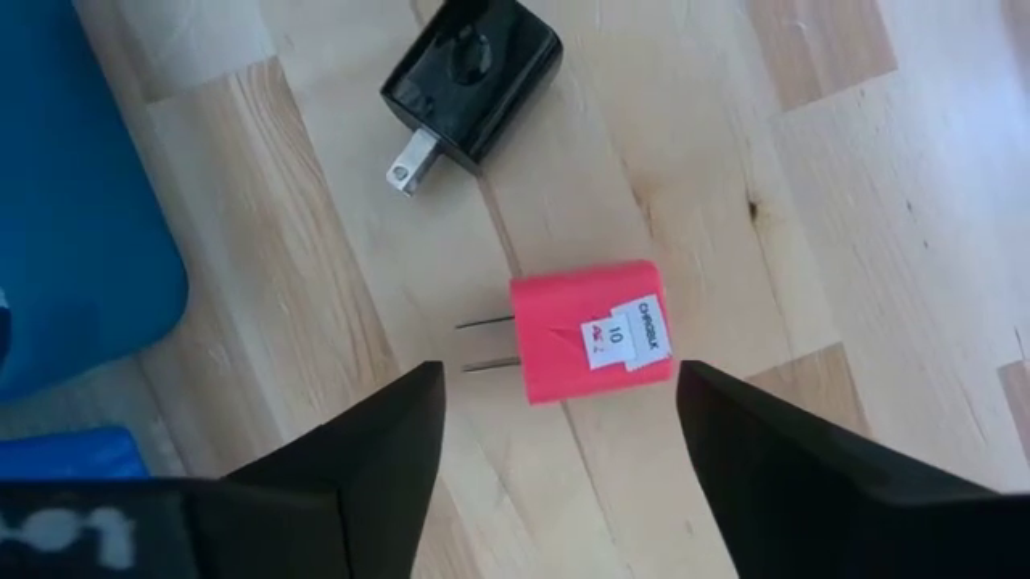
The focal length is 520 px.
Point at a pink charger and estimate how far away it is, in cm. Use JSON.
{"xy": [596, 348], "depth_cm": 13.1}
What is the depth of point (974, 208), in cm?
16.2
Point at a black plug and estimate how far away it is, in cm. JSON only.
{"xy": [480, 58], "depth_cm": 12.8}
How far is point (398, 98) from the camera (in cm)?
12.9
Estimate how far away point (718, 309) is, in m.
0.164
